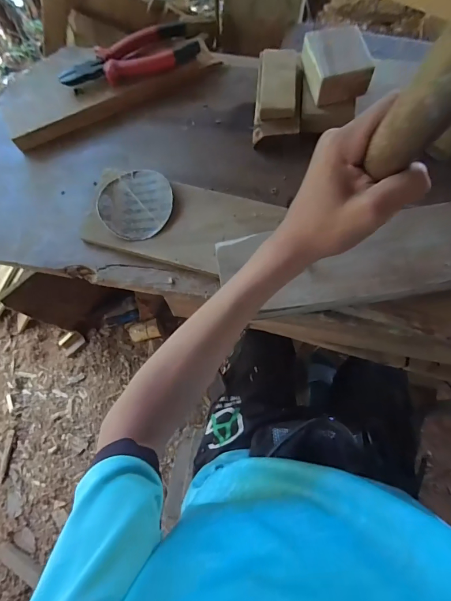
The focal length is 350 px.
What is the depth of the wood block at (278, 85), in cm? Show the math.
Edge pixels: (280, 49), (276, 119)
Physical span across the view ≈ 8.9 cm
Span in the image = √((280 − 276)² + (119 − 49)²) = 70 px
Distance from the camera = focal length × physical span ÷ span in the image = 350 × 8.9 ÷ 70 = 44.5 cm
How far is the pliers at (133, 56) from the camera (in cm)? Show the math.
Edge pixels: (59, 76), (197, 40)
Physical span across the view ≈ 19.5 cm
Span in the image = √((197 − 59)² + (76 − 40)²) = 143 px
Distance from the camera = focal length × physical span ÷ span in the image = 350 × 19.5 ÷ 143 = 47.7 cm
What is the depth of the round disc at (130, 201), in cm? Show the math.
Edge pixels: (96, 205), (173, 205)
Physical span across the view ≈ 9.3 cm
Span in the image = 173 − 96 = 77 px
Distance from the camera = focal length × physical span ÷ span in the image = 350 × 9.3 ÷ 77 = 42.3 cm
